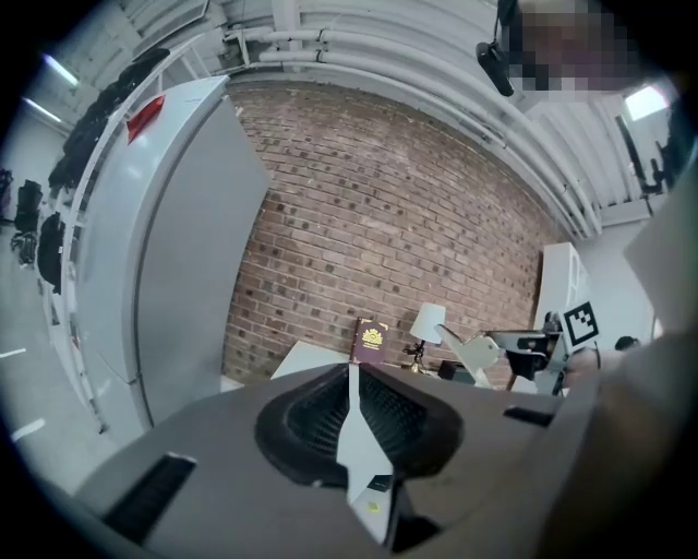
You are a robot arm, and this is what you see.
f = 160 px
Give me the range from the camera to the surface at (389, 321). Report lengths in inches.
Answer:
33.3 inches
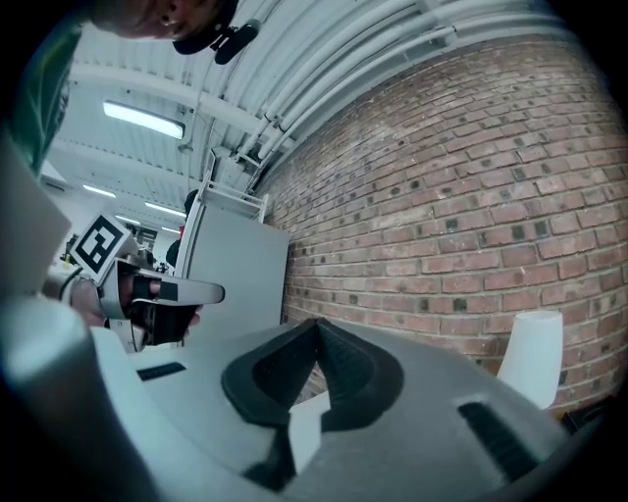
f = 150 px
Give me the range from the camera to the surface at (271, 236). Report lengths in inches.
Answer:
32.0 inches
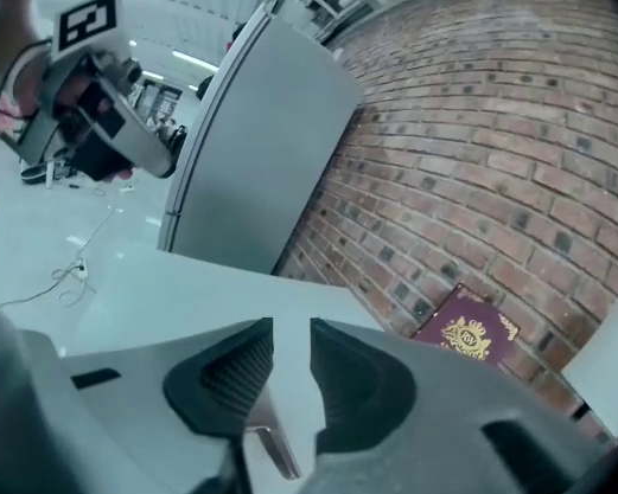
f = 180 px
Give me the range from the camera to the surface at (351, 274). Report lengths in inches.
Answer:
23.6 inches
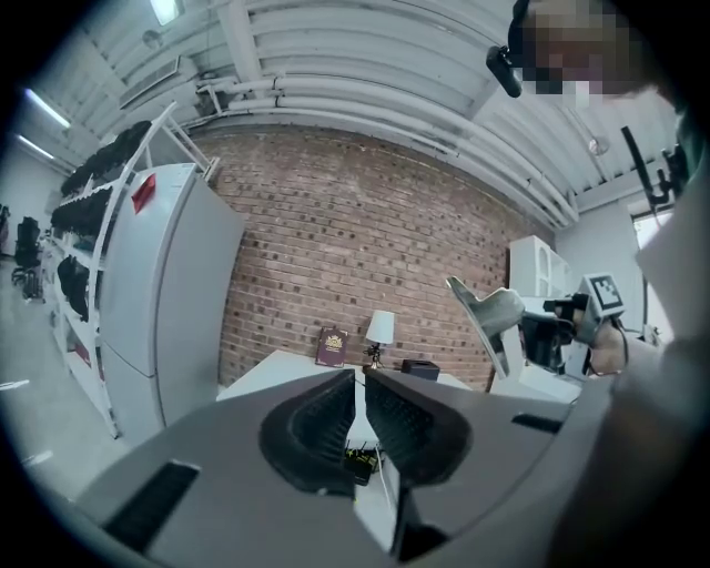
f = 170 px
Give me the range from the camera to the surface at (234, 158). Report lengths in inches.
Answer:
40.1 inches
